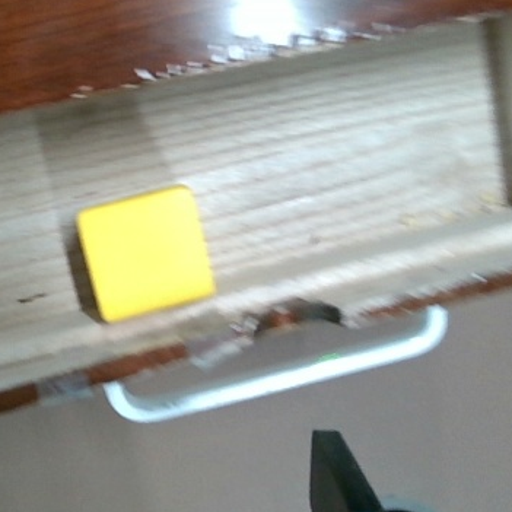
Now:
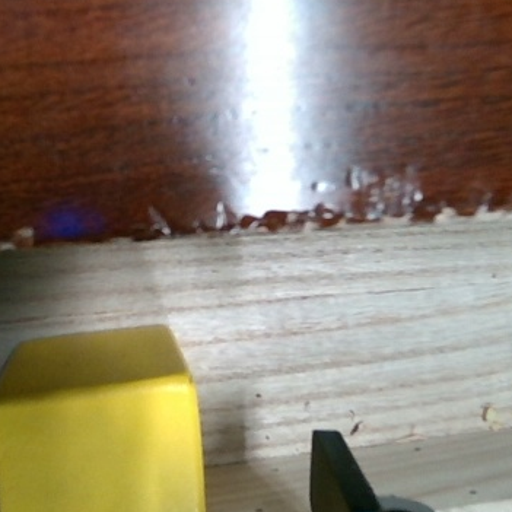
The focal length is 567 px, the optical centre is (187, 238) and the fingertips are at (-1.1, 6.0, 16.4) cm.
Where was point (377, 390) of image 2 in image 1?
[323, 211]
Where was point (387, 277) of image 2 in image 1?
[316, 135]
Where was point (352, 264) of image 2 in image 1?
[290, 129]
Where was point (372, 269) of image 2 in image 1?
[305, 130]
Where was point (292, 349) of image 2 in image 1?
[261, 191]
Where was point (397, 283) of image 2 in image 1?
[324, 138]
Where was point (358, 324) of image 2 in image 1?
[302, 169]
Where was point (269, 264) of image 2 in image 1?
[236, 137]
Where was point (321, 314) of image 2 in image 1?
[276, 165]
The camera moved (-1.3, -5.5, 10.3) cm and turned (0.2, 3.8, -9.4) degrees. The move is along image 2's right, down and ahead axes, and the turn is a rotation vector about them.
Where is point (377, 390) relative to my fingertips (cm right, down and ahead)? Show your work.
Same point in image 1: (323, 211)
Lens distortion: small
Corrected for the turn = (323, 211) rotated by (-0.2, -3.8, 9.4) degrees = (286, 233)
Disparity in y = 233 - 390 = -157 px
Pixels from centre = 233 - 238 = -5 px
Depth = (focal length × move down - pixels from centre × move ahead) / disparity = (567 × (-5.5) - (-5) × 10.3) / (-157) = (-3118.5 - (-51.5)) / (-157) = -3067 / (-157) = 19.5 cm
Right of the camera = (x - centre x) × depth / focal length = (377 - 187) × 19.5 / 567 = 6.5 cm
Down from the camera = (y - centre y) × depth / focal length = (390 - 238) × 19.5 / 567 = 5.2 cm
From the fingertips = (right, down, depth) - fingertips = (6.5, 5.2, 19.5) - (-1.1, 6.0, 16.4) = (7.6, -0.8, 3.1) cm
Would the fingertips close on that exact spot? no
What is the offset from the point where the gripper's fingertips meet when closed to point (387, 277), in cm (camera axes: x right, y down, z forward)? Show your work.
Same point in image 1: (316, 135)
Lens distortion: small
Corrected for the turn = (316, 135) rotated by (-0.2, -3.8, 9.4) degrees = (292, 157)
Disparity in y = 157 - 277 = -120 px
Pixels from centre = 157 - 238 = -81 px
Depth = (focal length × move down - pixels from centre × move ahead) / disparity = (567 × (-5.5) - (-81) × 10.3) / (-120) = (-3118.5 - (-834.3)) / (-120) = -2284.2 / (-120) = 19.0 cm
Right of the camera = (x - centre x) × depth / focal length = (387 - 187) × 19.0 / 567 = 6.7 cm
Down from the camera = (y - centre y) × depth / focal length = (277 - 238) × 19.0 / 567 = 1.3 cm
From the fingertips = (right, down, depth) - fingertips = (6.7, 1.3, 19.0) - (-1.1, 6.0, 16.4) = (7.8, -4.7, 2.6) cm
Would the fingertips close on that exact spot? no
